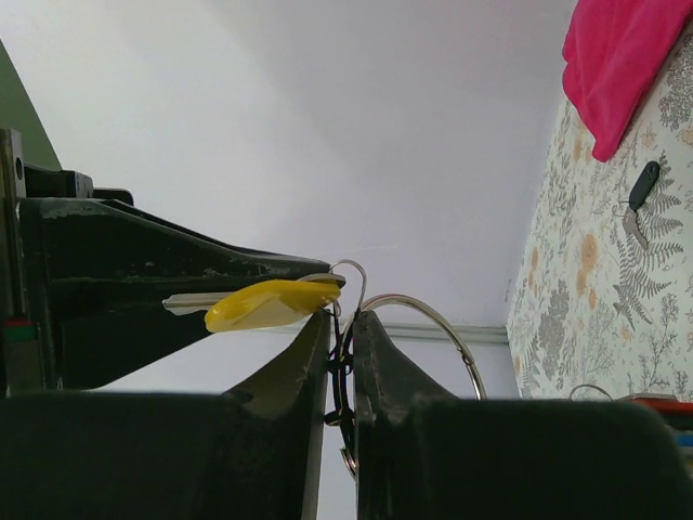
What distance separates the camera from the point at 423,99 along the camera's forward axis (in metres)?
0.66

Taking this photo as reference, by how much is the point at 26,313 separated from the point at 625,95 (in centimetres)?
46.0

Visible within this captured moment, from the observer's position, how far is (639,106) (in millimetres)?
388

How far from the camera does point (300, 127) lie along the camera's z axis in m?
0.72

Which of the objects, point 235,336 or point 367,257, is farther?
point 235,336

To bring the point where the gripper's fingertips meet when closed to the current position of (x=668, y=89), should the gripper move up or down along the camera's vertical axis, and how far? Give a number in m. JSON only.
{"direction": "up", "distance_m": 0.164}

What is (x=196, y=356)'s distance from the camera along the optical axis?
1.00m

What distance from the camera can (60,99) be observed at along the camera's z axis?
743 mm

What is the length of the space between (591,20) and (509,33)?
18.2 centimetres

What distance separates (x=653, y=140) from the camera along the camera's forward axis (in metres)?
0.36

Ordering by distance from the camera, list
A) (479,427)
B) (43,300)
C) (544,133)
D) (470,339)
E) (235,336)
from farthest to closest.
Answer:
(235,336)
(470,339)
(544,133)
(43,300)
(479,427)

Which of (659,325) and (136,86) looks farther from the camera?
(136,86)

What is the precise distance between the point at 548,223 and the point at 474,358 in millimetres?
387

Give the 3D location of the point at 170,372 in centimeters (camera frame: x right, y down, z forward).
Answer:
(-41.7, 24.9, 98.0)

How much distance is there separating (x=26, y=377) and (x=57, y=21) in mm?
790

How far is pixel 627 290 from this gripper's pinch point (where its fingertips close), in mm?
366

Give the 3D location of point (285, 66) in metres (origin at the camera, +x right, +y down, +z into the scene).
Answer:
(-0.100, -0.312, 0.659)

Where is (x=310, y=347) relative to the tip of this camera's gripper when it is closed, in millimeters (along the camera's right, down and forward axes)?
(-6, 1, -47)

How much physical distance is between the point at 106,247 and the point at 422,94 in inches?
25.02

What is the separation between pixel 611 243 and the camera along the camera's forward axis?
434mm

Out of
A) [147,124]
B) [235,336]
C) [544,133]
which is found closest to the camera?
[544,133]

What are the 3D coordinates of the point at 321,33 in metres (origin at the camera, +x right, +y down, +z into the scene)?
(-0.042, -0.345, 0.622)

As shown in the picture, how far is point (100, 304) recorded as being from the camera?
0.362ft

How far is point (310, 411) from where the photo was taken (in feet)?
0.20

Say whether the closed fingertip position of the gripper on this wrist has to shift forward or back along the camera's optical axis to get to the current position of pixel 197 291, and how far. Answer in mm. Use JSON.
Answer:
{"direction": "back", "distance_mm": 29}

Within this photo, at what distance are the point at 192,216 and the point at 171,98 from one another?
238 millimetres
